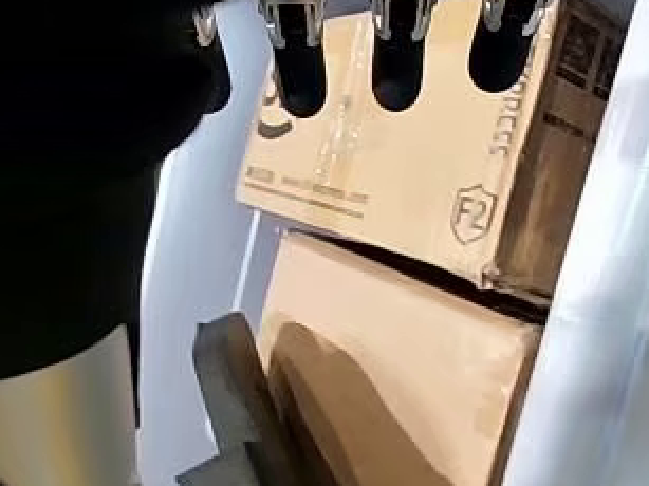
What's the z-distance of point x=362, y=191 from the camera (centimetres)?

33.0 cm

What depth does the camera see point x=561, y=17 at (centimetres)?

23.9 cm

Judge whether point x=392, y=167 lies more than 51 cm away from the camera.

no

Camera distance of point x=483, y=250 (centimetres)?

26.0 cm

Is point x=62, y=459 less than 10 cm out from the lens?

yes

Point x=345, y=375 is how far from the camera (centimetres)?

36.4 cm

